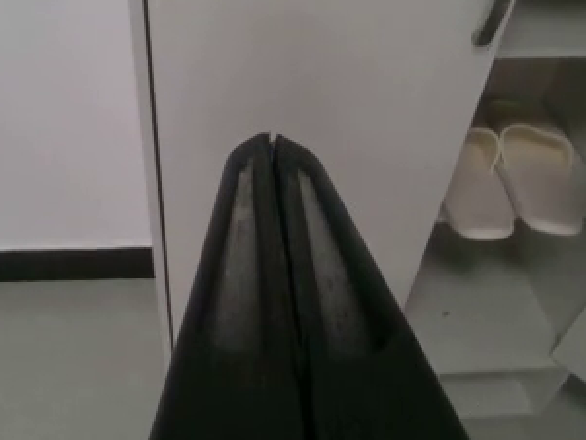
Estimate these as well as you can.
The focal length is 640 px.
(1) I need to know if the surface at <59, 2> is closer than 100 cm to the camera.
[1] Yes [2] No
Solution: 1
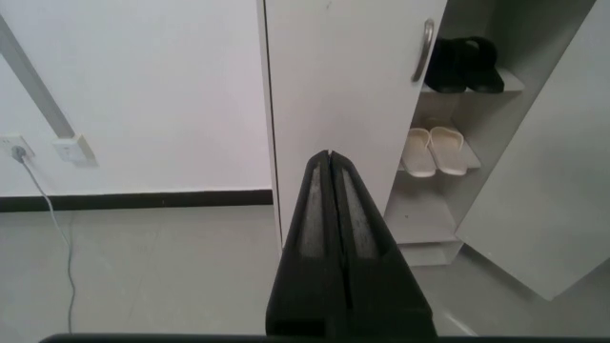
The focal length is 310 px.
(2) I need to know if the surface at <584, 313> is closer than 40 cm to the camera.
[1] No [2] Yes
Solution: 1
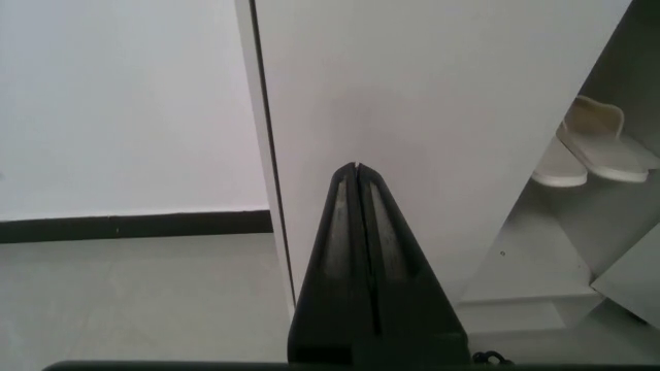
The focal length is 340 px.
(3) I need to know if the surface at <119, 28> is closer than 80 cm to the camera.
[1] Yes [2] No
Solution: 1
